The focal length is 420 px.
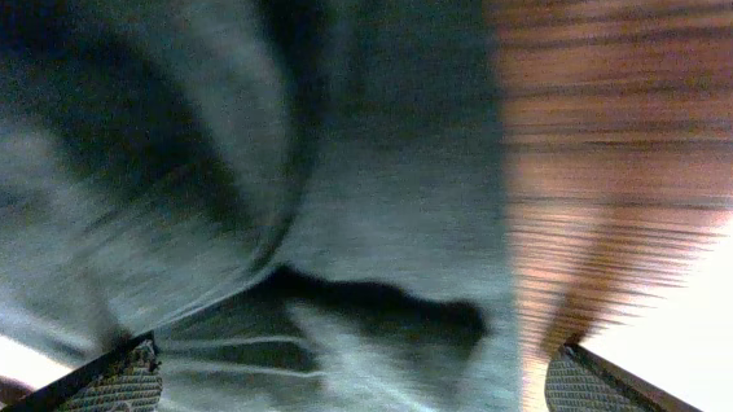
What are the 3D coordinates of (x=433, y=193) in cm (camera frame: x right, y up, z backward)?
(1.3, 0.2, -8.5)

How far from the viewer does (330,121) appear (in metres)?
0.08

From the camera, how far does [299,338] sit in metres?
0.13

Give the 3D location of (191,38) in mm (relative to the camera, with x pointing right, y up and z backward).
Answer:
(-32, 30, -75)

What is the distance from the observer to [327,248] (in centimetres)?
10.4

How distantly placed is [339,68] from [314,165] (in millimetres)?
22

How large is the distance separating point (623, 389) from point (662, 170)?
1.46 inches

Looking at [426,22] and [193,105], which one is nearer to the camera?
[426,22]

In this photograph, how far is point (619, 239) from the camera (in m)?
0.07

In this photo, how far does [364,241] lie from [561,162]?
0.05 meters

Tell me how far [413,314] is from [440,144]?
0.166 ft

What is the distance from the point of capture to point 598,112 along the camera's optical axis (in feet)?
0.21

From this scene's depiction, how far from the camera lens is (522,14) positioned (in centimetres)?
6.0

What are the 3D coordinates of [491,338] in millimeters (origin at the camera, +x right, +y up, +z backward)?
(31, -33, -105)

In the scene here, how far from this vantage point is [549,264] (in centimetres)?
8.4

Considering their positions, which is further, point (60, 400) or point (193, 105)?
point (193, 105)

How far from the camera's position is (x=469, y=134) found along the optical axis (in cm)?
7.5

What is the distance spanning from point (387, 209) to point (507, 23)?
43mm

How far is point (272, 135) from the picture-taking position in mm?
84
